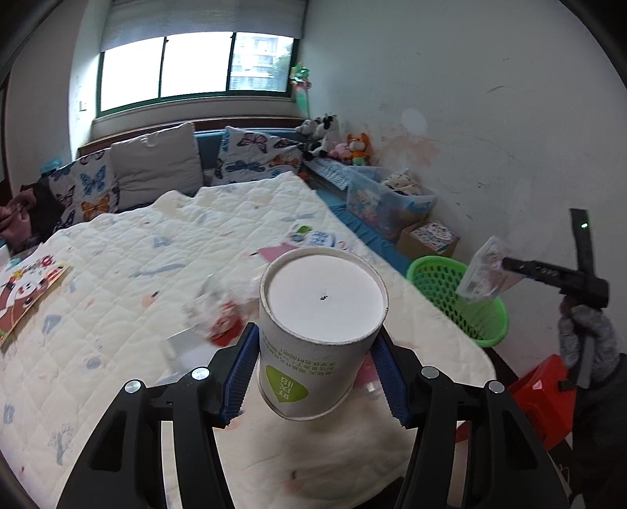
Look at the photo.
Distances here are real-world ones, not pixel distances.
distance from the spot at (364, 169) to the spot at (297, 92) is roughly 1.16 meters
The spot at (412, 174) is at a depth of 1.20 meters.
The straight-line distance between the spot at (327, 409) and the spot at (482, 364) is 0.29 meters.
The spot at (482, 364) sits 0.27 meters from the camera.
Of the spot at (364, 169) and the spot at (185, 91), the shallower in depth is the spot at (364, 169).
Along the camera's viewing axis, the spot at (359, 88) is 1.32 meters out.
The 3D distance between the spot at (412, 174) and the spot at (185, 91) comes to 2.17 meters.
